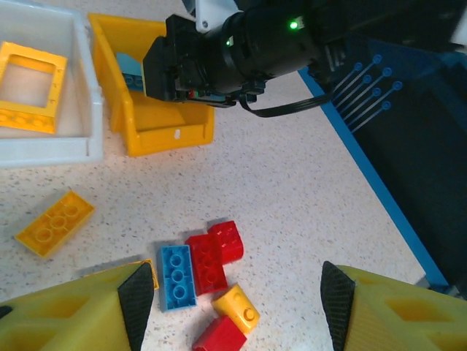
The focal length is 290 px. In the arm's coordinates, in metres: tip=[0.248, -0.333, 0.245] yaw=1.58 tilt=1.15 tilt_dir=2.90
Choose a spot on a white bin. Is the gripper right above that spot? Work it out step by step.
White bin: pixel (33, 25)
Where the gripper would land: (118, 336)
Error right in the picture ~ -0.174 m
Error up in the picture ~ 0.298 m
Picture right, in the arm's axes = (cos(yaw), sin(yaw)) = (cos(1.58), sin(1.58)) = (-0.009, 1.000)
Picture up, in the arm's axes = (-sin(yaw), cos(yaw)) = (-1.000, -0.009)
Move = error right * picture right + error up * picture up = -0.174 * (-0.009, 1.000) + 0.298 * (-1.000, -0.009) = (-0.296, -0.177) m
New position = tip + move = (0.248, -0.333) + (-0.296, -0.177) = (-0.048, -0.510) m
Distance to move = sqrt((-0.296)**2 + (-0.177)**2) = 0.345 m
Lined up (within 0.02 m)? 0.345 >= 0.02, so no
